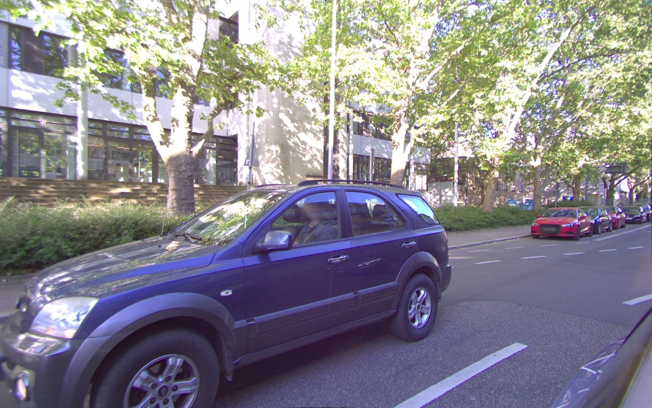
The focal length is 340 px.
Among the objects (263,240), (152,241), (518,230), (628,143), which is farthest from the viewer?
(628,143)

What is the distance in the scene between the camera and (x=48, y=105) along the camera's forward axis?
16.3 meters

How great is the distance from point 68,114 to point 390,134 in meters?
15.8

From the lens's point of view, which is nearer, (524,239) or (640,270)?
(640,270)

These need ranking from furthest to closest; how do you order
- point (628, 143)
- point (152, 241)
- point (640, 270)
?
point (628, 143), point (640, 270), point (152, 241)

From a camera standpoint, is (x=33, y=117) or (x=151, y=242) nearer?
(x=151, y=242)

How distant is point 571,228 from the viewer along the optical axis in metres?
14.5

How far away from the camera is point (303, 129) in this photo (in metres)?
20.1

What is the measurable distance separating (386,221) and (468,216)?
1520 centimetres

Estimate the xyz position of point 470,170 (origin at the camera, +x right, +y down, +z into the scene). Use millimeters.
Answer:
(19021, -3579, 43085)

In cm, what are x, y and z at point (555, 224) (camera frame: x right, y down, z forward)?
(1033, 102, 1488)

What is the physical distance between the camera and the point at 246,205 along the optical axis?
124 inches

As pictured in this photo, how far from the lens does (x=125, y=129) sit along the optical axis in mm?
18943

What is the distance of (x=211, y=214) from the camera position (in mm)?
3360

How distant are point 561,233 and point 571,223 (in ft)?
1.78

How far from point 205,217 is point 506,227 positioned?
62.8 ft

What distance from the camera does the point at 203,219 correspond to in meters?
3.26

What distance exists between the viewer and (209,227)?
289 cm

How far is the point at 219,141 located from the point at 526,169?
45.0m

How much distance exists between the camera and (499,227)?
1864 centimetres

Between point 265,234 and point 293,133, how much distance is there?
15876 mm

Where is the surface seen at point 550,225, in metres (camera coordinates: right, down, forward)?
(10.12, 1.10, 14.91)

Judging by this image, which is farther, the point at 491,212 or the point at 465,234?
the point at 491,212
